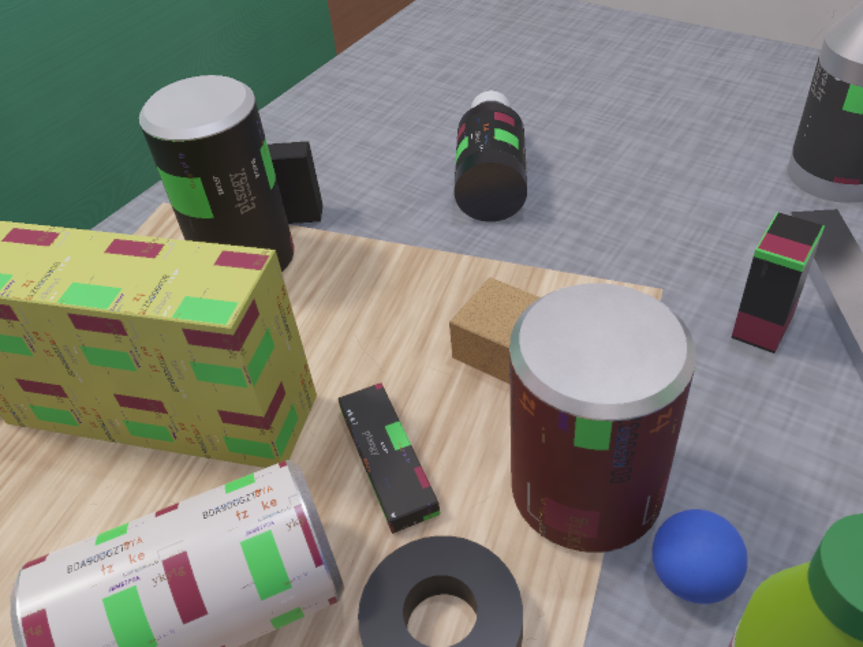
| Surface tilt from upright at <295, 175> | 0 deg |
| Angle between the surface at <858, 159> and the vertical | 0 deg |
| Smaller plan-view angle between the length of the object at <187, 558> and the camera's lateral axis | 23 deg |
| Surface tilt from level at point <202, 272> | 0 deg |
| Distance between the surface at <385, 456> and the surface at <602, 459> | 13 cm |
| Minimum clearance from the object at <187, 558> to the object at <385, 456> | 3 cm |
